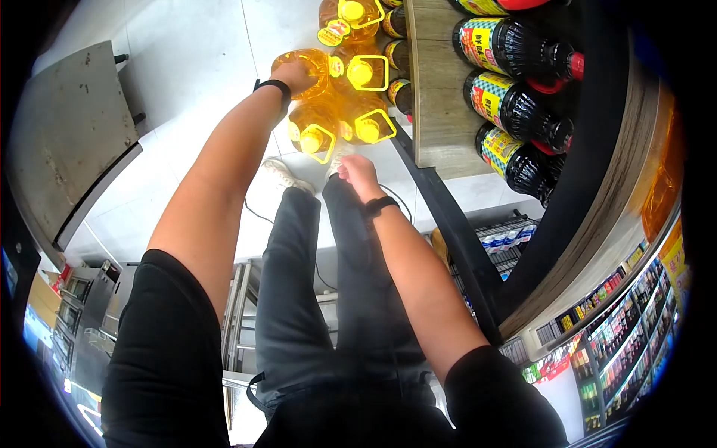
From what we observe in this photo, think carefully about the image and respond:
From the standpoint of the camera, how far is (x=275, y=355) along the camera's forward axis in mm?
387

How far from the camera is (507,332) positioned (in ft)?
0.613

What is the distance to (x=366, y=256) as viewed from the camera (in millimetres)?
458

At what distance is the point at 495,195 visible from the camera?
1.247m

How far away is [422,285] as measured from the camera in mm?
316

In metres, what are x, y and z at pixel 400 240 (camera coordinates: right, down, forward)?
(0.080, 0.046, 0.370)

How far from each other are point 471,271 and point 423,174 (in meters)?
0.244

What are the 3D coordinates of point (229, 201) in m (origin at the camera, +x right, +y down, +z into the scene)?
(-0.114, -0.010, 0.191)

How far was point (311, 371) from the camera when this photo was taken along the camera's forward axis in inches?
14.29

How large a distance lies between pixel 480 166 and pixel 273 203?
846 mm

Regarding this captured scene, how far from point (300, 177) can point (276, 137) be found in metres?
0.233

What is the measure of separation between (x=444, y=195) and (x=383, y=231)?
0.436ft

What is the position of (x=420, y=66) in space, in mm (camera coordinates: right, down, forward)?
(121, -257, 332)

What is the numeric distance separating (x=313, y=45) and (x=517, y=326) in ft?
3.067

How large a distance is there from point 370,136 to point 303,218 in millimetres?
371

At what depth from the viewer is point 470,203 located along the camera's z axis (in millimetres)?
1202

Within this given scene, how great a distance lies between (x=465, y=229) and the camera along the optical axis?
0.328m

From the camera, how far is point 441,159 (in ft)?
1.526
